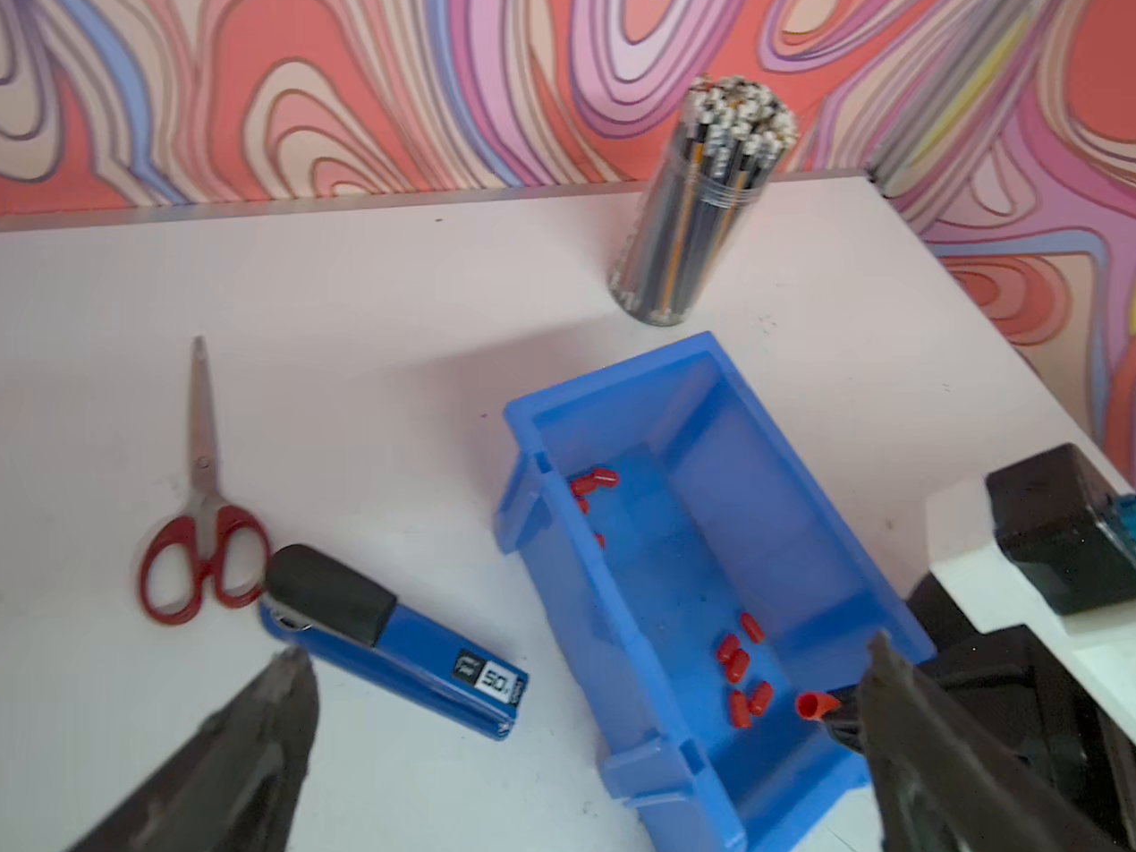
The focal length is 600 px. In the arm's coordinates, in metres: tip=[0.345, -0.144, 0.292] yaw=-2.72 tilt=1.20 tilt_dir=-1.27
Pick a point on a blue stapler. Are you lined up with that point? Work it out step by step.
Blue stapler: pixel (329, 610)
Spot straight below the gripper: (414, 827)
Error right in the image ≈ -0.059 m
Error up in the image ≈ 0.075 m
Image right, in the arm's axes = (cos(yaw), sin(yaw)) = (cos(-2.72), sin(-2.72)) = (-0.912, -0.409)
Image up, in the arm's axes = (-sin(yaw), cos(yaw)) = (0.409, -0.912)
Move = error right · image right + error up · image up = -0.059 · (-0.912, -0.409) + 0.075 · (0.409, -0.912) = (0.084, -0.044) m
New position = tip + move = (0.345, -0.144) + (0.084, -0.044) = (0.429, -0.188) m
Length of the move = √(0.084² + (-0.044)²) = 0.095 m
Lined up (within 0.02 m)? 0.095 ≥ 0.02, so no
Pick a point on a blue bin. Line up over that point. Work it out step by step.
Blue bin: pixel (729, 536)
Spot straight below the gripper: (414, 827)
Error right in the image ≈ 0.183 m
Error up in the image ≈ 0.150 m
Image right, in the arm's axes = (cos(yaw), sin(yaw)) = (cos(-2.72), sin(-2.72)) = (-0.912, -0.409)
Image up, in the arm's axes = (-sin(yaw), cos(yaw)) = (0.409, -0.912)
Move = error right · image right + error up · image up = 0.183 · (-0.912, -0.409) + 0.150 · (0.409, -0.912) = (-0.106, -0.212) m
New position = tip + move = (0.345, -0.144) + (-0.106, -0.212) = (0.239, -0.356) m
Length of the move = √((-0.106)² + (-0.212)²) = 0.237 m
Lined up before the move (within 0.02 m)? 0.237 ≥ 0.02, so no
